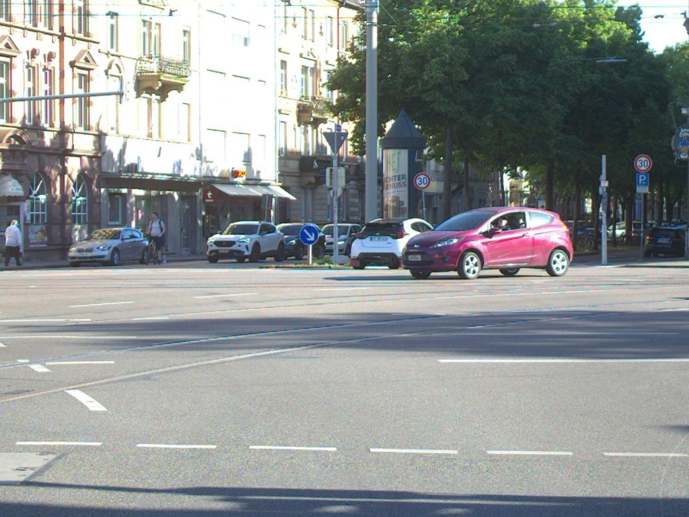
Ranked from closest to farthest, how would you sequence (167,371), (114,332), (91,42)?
(167,371)
(114,332)
(91,42)

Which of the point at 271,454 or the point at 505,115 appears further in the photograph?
the point at 505,115

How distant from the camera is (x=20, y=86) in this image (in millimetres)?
69504

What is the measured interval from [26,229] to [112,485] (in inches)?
2226

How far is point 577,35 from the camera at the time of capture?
68.8m

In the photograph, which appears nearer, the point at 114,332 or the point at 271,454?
the point at 271,454

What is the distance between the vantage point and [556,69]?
70.6 metres

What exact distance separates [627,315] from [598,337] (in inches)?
143

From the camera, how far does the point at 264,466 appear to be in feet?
33.6

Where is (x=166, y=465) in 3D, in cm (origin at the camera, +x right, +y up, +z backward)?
(-100, -116, -1028)

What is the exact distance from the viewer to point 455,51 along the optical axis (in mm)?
67286

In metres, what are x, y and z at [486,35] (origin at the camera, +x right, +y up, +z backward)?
(5.36, 8.36, -68.28)

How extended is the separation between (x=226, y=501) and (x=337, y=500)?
596 mm

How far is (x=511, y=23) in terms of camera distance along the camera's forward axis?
68625 millimetres

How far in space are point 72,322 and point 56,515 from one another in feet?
46.6

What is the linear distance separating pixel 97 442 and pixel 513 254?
86.7 feet

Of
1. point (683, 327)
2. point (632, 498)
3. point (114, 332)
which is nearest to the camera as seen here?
point (632, 498)

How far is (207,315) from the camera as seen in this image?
23.5m

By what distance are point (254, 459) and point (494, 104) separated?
65884mm

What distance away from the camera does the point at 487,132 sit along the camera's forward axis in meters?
74.4

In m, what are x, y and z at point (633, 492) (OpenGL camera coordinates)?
(1.54, -1.24, -9.69)

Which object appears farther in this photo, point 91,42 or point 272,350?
point 91,42

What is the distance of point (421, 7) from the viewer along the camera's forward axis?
69.3 metres
